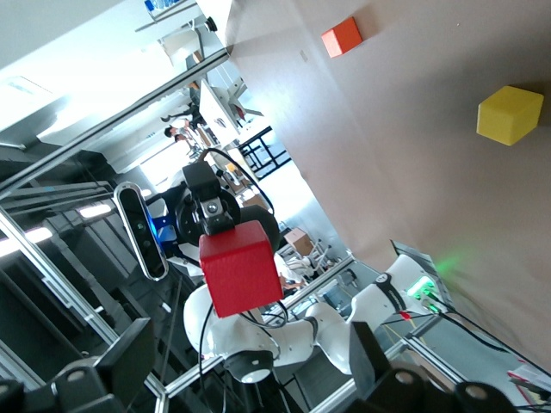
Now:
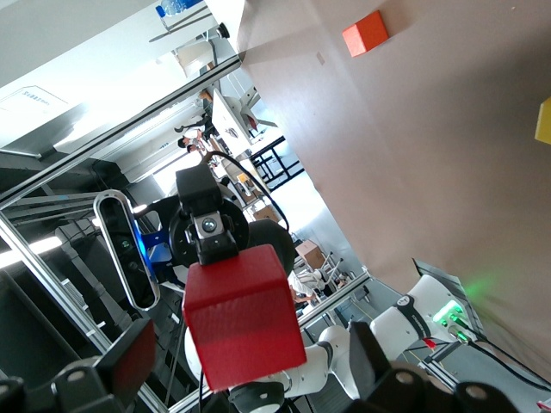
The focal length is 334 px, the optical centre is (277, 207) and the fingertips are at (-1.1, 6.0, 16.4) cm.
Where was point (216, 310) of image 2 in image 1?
[221, 262]
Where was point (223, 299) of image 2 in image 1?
[226, 255]
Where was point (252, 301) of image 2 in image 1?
[246, 256]
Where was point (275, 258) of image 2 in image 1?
[260, 229]
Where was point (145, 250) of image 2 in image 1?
[156, 231]
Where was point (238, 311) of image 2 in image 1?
[236, 262]
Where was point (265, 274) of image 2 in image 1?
[254, 239]
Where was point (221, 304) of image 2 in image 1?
[225, 258]
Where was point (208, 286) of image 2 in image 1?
[215, 248]
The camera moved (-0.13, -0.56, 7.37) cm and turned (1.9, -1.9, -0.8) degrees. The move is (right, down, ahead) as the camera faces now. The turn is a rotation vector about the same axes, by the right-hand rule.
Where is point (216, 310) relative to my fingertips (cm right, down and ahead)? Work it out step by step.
In image 1: (221, 262)
Lens distortion: small
Corrected for the turn = (221, 262) rotated by (-1.9, 1.9, 0.8) degrees = (231, 272)
Disparity in y = 272 - 310 = -38 px
Pixels from centre = 272 - 207 = 65 px
Depth = (focal length * move down - pixels from centre * move ahead) / disparity = (334 * (-0.56) - 65 * 7.37) / (-38) = (-187.04 - 479.05) / (-38) = -666.09 / (-38) = 17.5 cm
Right of the camera = (x - centre x) * depth / focal length = (216 - 277) * 17.5 / 334 = -3.2 cm
Down from the camera = (y - centre y) * depth / focal length = (310 - 207) * 17.5 / 334 = 5.4 cm
Offset = (right, down, depth) - fingertips = (-3.2, 5.4, 17.5) - (-1.1, 6.0, 16.4) = (-2.1, -0.6, 1.1) cm
Between the fingers? maybe
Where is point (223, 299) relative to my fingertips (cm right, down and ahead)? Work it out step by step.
In image 1: (226, 255)
Lens distortion: small
Corrected for the turn = (226, 255) rotated by (-1.9, 1.9, 0.8) degrees = (236, 265)
Disparity in y = 265 - 299 = -34 px
Pixels from centre = 265 - 207 = 58 px
Depth = (focal length * move down - pixels from centre * move ahead) / disparity = (334 * (-0.56) - 58 * 7.37) / (-34) = (-187.04 - 427.46) / (-34) = -614.5 / (-34) = 18.1 cm
Right of the camera = (x - centre x) * depth / focal length = (223 - 277) * 18.1 / 334 = -2.9 cm
Down from the camera = (y - centre y) * depth / focal length = (299 - 207) * 18.1 / 334 = 5.0 cm
Offset = (right, down, depth) - fingertips = (-2.9, 5.0, 18.1) - (-1.1, 6.0, 16.4) = (-1.8, -1.0, 1.7) cm
Between the fingers? no
